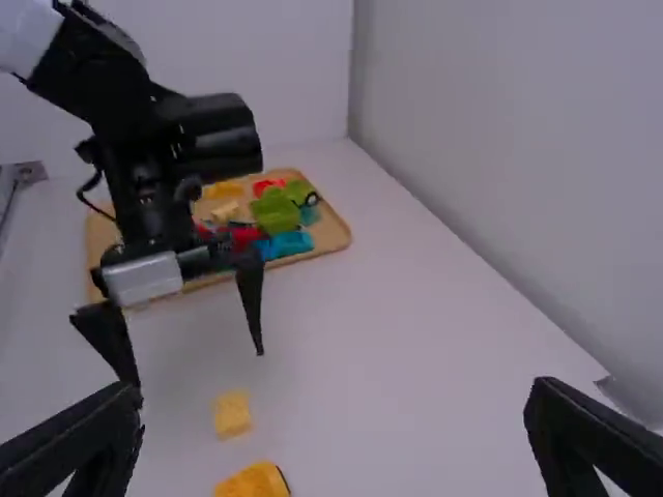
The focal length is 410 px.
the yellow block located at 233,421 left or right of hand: Left
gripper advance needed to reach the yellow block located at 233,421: 8 inches
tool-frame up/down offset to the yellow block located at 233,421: Down by 10 inches
